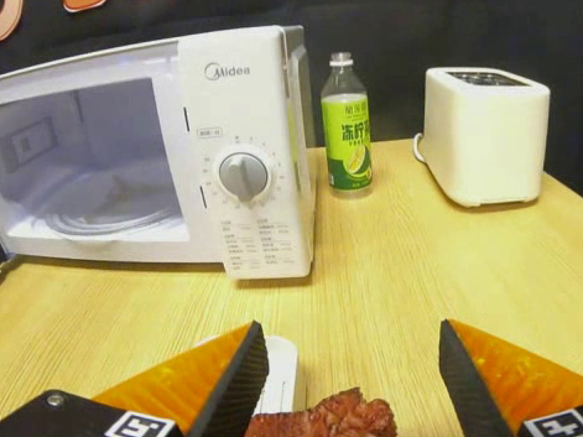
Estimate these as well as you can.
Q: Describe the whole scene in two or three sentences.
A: A white microwave stands on the left of a light wooden surface, with a green-labelled plastic bottle next to it and a white, toaster-like appliance on the right. In the foreground, two gripper fingers with orange inner surfaces reach in from the bottom, with a reddish-brown, rough-textured item and a white object between or near them. The background behind the appliances is dark.
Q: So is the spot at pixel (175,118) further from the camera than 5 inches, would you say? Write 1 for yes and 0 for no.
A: 1
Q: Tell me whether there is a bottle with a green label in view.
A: Yes, there is.
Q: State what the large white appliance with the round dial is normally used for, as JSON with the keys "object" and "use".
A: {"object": "microwave oven", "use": "heating or cooking food"}
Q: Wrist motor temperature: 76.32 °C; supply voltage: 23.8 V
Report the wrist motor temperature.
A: 76.32 °C
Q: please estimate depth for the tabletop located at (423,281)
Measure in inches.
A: About 13.5 inches.
